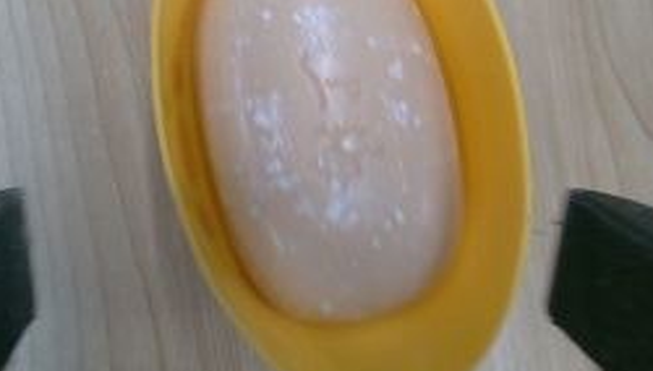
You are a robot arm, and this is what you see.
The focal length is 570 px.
depth to the dish at column 492, row 131 ... 0.136 meters.
pixel column 421, row 32 z distance from camera ... 0.139 meters.
pixel column 534, row 304 camera range ... 0.182 meters.
distance camera to pixel column 591, row 118 ... 0.186 meters.
closer to camera (pixel column 249, row 66 vs pixel column 547, row 267) ... Pixel column 249, row 66.
farther from viewpoint pixel column 461, row 152 vs pixel column 555, row 82 ... Pixel column 555, row 82.
